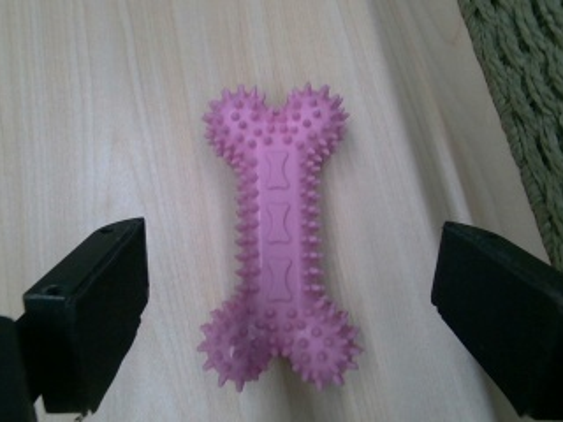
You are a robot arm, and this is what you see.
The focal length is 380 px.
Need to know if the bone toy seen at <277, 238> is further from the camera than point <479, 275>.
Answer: yes
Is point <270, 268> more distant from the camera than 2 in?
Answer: yes
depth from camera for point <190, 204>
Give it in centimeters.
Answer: 17.1 cm
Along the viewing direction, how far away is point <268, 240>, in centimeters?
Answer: 14.1 cm
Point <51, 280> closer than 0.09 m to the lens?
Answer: yes
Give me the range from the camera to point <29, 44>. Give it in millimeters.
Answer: 186 mm
